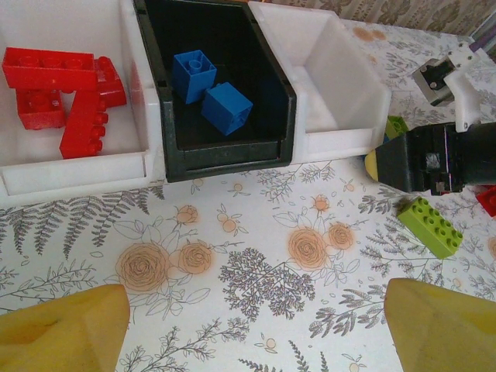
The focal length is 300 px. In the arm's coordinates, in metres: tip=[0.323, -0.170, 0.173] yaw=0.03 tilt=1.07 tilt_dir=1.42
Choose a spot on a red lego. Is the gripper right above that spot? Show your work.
Red lego: pixel (40, 108)
Spot straight below the gripper: (191, 348)
Offset right in the picture ≈ -0.148 m
Offset up in the picture ≈ 0.172 m
Picture right, in the arm's axes = (cos(yaw), sin(yaw)) = (cos(0.03), sin(0.03)) = (1.000, 0.030)
Picture up, in the arm's axes = (-sin(yaw), cos(yaw)) = (-0.030, 1.000)
Move = offset right * picture right + offset up * picture up = -0.148 * (1.000, 0.030) + 0.172 * (-0.030, 1.000) = (-0.153, 0.168) m
New position = tip + move = (0.323, -0.170) + (-0.153, 0.168) = (0.170, -0.002) m
Length of the move = sqrt((-0.153)^2 + 0.168^2) = 0.227 m
Lined up (within 0.02 m)? 0.227 >= 0.02, so no
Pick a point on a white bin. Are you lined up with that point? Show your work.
White bin: pixel (101, 27)
Spot straight below the gripper: (191, 348)
Offset right in the picture ≈ -0.119 m
Offset up in the picture ≈ 0.258 m
Picture right, in the arm's axes = (cos(yaw), sin(yaw)) = (cos(0.03), sin(0.03)) = (1.000, 0.030)
Picture up, in the arm's axes = (-sin(yaw), cos(yaw)) = (-0.030, 1.000)
Move = offset right * picture right + offset up * picture up = -0.119 * (1.000, 0.030) + 0.258 * (-0.030, 1.000) = (-0.127, 0.254) m
New position = tip + move = (0.323, -0.170) + (-0.127, 0.254) = (0.196, 0.084) m
Length of the move = sqrt((-0.127)^2 + 0.254^2) = 0.284 m
Lined up (within 0.02 m)? 0.284 >= 0.02, so no
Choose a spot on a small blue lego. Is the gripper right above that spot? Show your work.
Small blue lego: pixel (226, 108)
Spot straight below the gripper: (191, 348)
Offset right in the picture ≈ 0.008 m
Offset up in the picture ≈ 0.206 m
Picture right, in the arm's axes = (cos(yaw), sin(yaw)) = (cos(0.03), sin(0.03)) = (1.000, 0.030)
Picture up, in the arm's axes = (-sin(yaw), cos(yaw)) = (-0.030, 1.000)
Move = offset right * picture right + offset up * picture up = 0.008 * (1.000, 0.030) + 0.206 * (-0.030, 1.000) = (0.002, 0.206) m
New position = tip + move = (0.323, -0.170) + (0.002, 0.206) = (0.325, 0.036) m
Length of the move = sqrt(0.002^2 + 0.206^2) = 0.206 m
Lined up (within 0.02 m)? 0.206 >= 0.02, so no
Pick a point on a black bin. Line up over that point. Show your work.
Black bin: pixel (222, 29)
Spot straight below the gripper: (191, 348)
Offset right in the picture ≈ -0.006 m (as if seen from straight overhead; perspective puts the point's pixel right of the landing spot)
Offset up in the picture ≈ 0.298 m
Picture right, in the arm's axes = (cos(yaw), sin(yaw)) = (cos(0.03), sin(0.03)) = (1.000, 0.030)
Picture up, in the arm's axes = (-sin(yaw), cos(yaw)) = (-0.030, 1.000)
Move = offset right * picture right + offset up * picture up = -0.006 * (1.000, 0.030) + 0.298 * (-0.030, 1.000) = (-0.015, 0.298) m
New position = tip + move = (0.323, -0.170) + (-0.015, 0.298) = (0.308, 0.128) m
Length of the move = sqrt((-0.015)^2 + 0.298^2) = 0.298 m
Lined up to begin with (within 0.02 m)? 0.298 >= 0.02, so no
